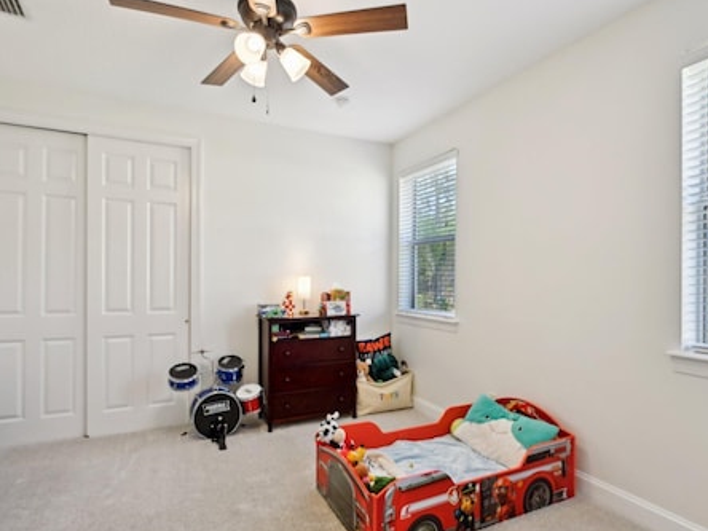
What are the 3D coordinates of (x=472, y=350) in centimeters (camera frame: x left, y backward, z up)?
(-94, -310, -68)

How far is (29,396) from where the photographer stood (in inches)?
112

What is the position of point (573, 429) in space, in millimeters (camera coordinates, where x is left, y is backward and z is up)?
(-1303, -2332, -984)

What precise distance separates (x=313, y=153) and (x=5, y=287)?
2.71 m

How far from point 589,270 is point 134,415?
348 cm

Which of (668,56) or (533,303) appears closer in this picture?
(668,56)

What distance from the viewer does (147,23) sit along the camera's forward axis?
2196mm

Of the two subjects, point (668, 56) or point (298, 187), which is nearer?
point (668, 56)

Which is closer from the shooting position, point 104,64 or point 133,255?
point 104,64

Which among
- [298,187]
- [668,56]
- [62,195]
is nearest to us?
[668,56]

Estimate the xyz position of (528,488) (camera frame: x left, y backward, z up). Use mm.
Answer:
(-922, -2059, -1187)

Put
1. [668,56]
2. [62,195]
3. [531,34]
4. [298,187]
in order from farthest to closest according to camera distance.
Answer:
[298,187] → [62,195] → [531,34] → [668,56]

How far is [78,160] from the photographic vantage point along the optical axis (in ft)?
9.93

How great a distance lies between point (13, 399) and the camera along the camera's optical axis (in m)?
2.80

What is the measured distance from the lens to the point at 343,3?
2045mm

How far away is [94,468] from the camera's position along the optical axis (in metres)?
2.48

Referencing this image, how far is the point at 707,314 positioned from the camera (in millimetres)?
1875

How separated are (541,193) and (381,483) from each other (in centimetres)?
200

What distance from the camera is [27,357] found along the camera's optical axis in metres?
2.85

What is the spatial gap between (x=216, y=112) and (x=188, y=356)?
2.12 meters

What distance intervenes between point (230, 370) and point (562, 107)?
302 centimetres

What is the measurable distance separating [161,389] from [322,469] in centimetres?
177

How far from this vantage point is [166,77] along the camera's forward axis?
2.79 metres
